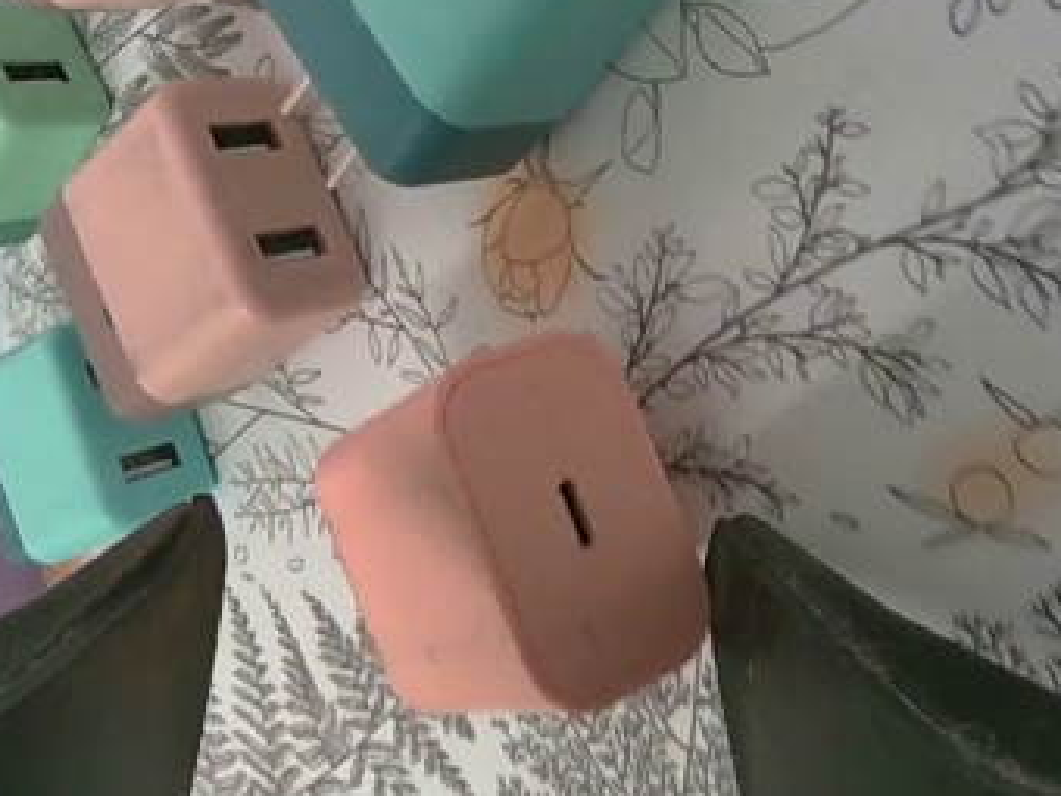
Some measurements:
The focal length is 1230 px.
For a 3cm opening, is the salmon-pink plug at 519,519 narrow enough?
no
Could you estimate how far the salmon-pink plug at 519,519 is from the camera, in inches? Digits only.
5.2
